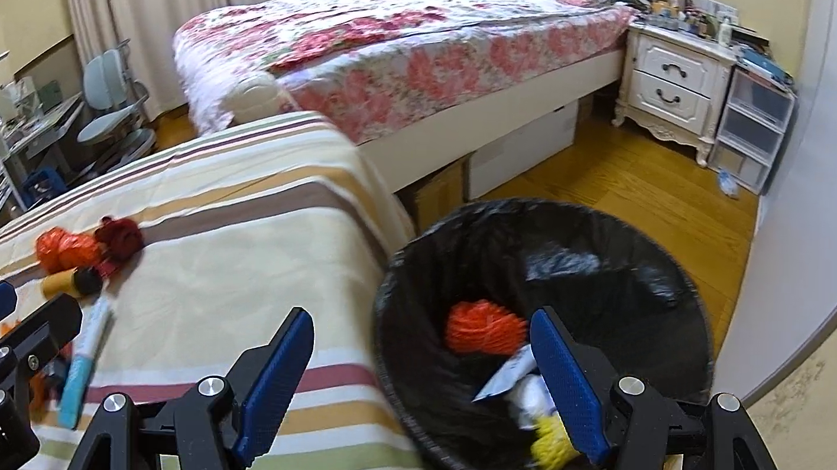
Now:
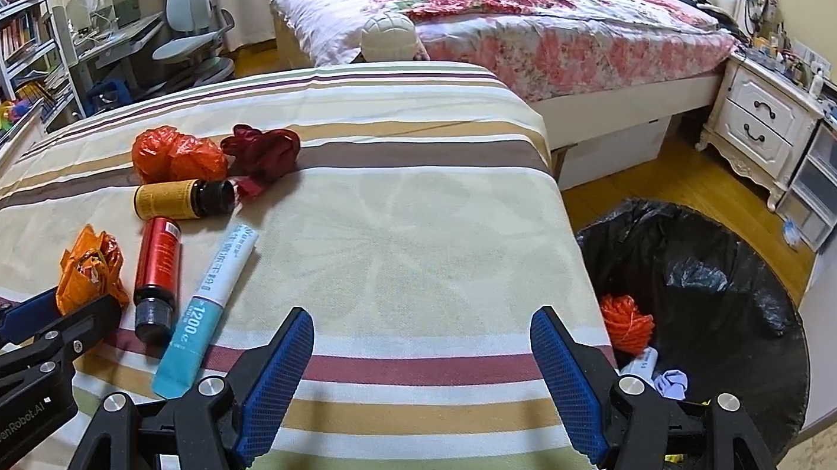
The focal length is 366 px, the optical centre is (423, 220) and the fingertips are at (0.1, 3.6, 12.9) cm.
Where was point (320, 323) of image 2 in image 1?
[143, 363]
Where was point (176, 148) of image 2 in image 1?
[60, 245]
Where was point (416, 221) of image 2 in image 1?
[209, 275]
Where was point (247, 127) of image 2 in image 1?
[109, 218]
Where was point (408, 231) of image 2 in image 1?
[202, 285]
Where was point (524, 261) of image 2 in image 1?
[282, 296]
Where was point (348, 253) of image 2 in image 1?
[163, 309]
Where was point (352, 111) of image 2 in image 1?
[192, 185]
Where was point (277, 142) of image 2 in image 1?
[119, 230]
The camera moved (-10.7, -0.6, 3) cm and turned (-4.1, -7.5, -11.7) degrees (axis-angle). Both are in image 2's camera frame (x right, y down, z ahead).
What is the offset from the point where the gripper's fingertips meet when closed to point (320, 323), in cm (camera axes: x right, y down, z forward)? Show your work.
In image 1: (143, 363)
Lens distortion: too large to triangulate
Depth ≈ 14.6 cm
Right of the camera ≈ -4.3 cm
Down from the camera ≈ 4.3 cm
From the fingertips = (right, down, depth) − fingertips = (-4.3, 4.3, 14.6) − (0.1, 3.6, 12.9) = (-4.4, 0.7, 1.7) cm
Would the fingertips close on that exact spot? maybe
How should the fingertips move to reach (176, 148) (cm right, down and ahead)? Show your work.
In image 1: (60, 245)
Lens distortion: too large to triangulate
Depth ≈ 18.8 cm
Right of the camera ≈ -15.5 cm
Down from the camera ≈ -4.6 cm
From the fingertips = (right, down, depth) − fingertips = (-15.5, -4.6, 18.8) − (0.1, 3.6, 12.9) = (-15.6, -8.2, 5.9) cm
Would the fingertips close on that exact spot? no
